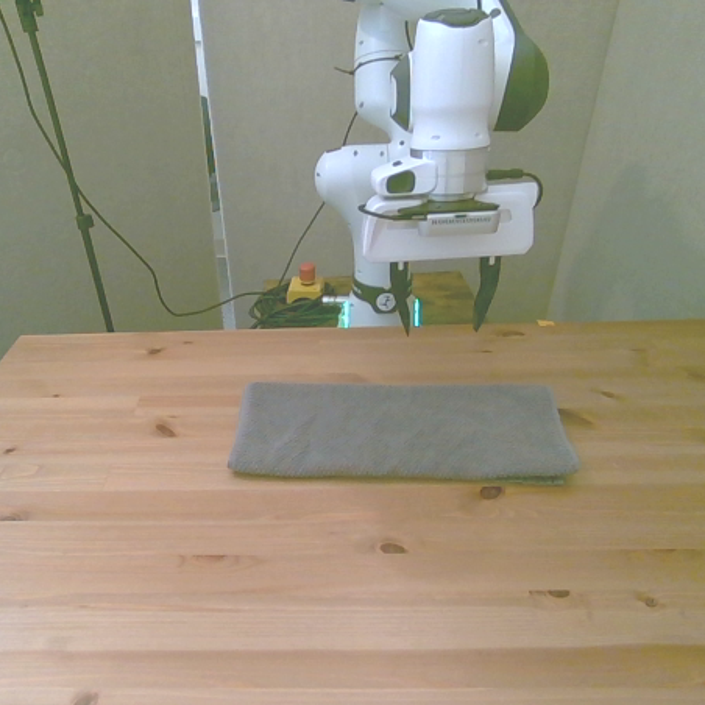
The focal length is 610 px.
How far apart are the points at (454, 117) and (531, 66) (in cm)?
13.9
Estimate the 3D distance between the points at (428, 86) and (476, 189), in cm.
11.9
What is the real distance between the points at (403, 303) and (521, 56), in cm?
30.2
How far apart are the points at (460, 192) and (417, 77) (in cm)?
12.6
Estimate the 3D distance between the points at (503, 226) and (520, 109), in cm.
13.5
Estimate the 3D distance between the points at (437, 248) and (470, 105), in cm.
15.8
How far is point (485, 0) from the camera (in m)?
0.747
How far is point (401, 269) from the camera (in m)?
0.730
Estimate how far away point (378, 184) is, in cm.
66.8
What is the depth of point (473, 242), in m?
0.706
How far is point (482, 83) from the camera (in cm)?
61.1
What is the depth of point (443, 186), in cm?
65.5
